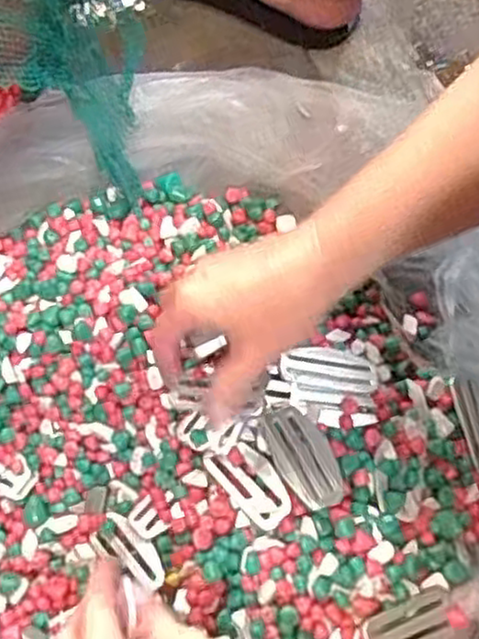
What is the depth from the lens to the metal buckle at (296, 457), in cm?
41.8
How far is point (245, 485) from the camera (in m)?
0.412
